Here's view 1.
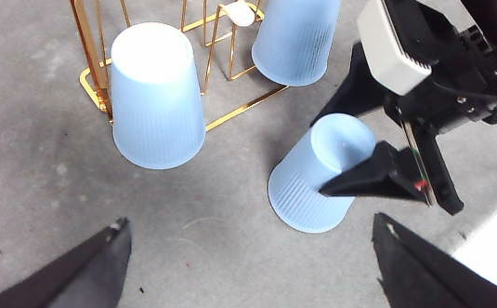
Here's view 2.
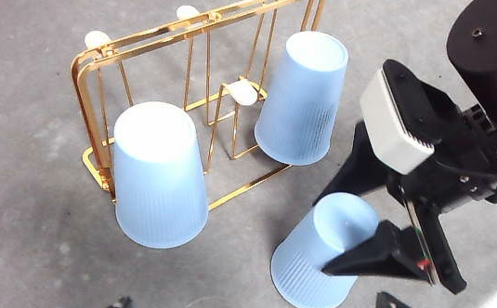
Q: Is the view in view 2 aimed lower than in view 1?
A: no
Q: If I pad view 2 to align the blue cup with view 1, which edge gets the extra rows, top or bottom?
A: bottom
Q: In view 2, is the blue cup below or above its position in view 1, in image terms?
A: below
